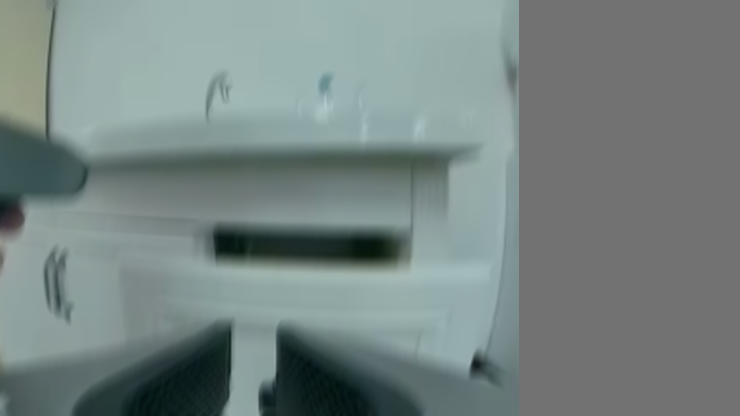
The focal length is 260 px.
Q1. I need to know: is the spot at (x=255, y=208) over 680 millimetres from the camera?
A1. No

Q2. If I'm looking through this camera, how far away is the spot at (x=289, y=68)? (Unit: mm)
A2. That's 790 millimetres.

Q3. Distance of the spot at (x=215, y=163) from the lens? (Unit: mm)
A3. It's 360 millimetres away.

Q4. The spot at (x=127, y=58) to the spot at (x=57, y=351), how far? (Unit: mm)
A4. They're about 1065 millimetres apart.

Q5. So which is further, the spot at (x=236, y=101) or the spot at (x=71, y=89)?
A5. It would be the spot at (x=71, y=89).

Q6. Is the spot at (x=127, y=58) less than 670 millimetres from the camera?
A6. No

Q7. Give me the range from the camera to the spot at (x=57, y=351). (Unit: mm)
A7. About 450 millimetres.

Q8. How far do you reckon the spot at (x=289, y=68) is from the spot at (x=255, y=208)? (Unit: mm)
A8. Around 639 millimetres, point to point.

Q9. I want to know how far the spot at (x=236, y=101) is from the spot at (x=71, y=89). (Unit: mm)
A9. About 857 millimetres, straight-line.

